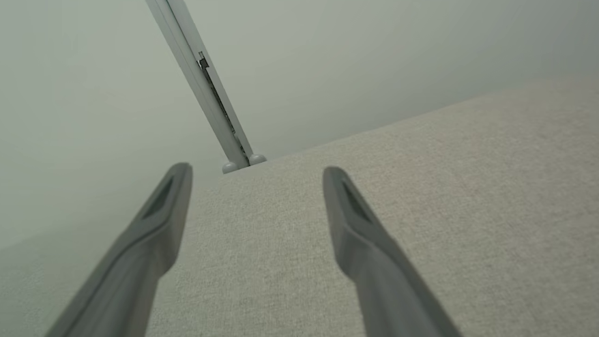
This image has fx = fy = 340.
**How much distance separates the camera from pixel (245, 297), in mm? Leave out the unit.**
264

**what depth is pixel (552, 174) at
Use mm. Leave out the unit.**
282

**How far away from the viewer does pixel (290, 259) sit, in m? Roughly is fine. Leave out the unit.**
0.28

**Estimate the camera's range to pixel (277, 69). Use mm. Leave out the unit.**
655

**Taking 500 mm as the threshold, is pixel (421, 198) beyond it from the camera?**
no

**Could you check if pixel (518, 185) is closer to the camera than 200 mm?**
no

